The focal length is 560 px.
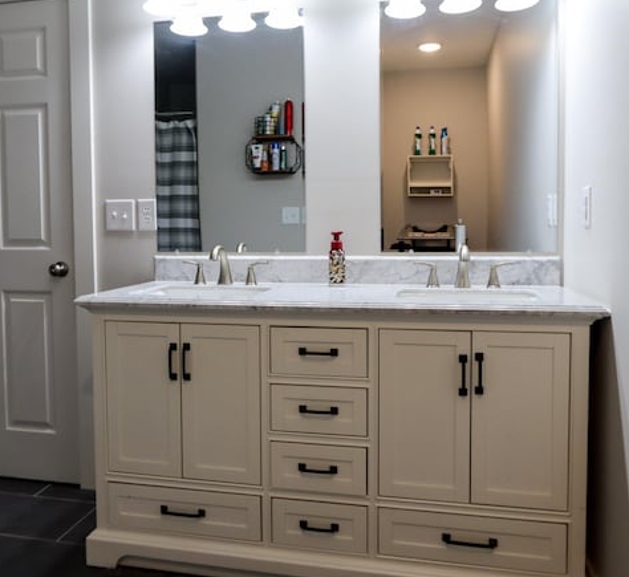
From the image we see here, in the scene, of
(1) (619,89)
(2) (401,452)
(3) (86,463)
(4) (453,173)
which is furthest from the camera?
(3) (86,463)

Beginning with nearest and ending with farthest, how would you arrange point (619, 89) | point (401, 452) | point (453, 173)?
point (619, 89) < point (401, 452) < point (453, 173)

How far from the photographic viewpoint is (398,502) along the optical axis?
1.59 meters

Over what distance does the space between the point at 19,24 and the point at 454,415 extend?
7.45 ft

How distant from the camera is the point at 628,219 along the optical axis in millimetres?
1270

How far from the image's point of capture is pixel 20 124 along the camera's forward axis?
2315mm

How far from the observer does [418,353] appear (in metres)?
1.55

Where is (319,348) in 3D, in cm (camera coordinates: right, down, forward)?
(1, 17, 161)

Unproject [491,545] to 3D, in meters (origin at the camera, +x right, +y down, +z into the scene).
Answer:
(0.48, 0.69, 1.54)

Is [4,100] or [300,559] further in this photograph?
[4,100]

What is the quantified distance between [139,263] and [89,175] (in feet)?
1.32

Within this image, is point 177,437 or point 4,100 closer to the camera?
point 177,437

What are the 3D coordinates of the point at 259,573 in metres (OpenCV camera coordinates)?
(-0.16, 0.84, 1.71)

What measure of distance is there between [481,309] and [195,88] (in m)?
1.41

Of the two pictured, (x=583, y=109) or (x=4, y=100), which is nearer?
(x=583, y=109)

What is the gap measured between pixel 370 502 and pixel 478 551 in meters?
0.31

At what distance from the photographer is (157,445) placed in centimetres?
177

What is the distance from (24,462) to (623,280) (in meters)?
2.40

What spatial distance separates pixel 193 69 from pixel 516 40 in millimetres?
1217

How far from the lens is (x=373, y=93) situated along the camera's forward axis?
6.61 feet

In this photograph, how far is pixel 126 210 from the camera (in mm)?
2247

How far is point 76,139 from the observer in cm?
224

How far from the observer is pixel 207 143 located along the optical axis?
218 cm
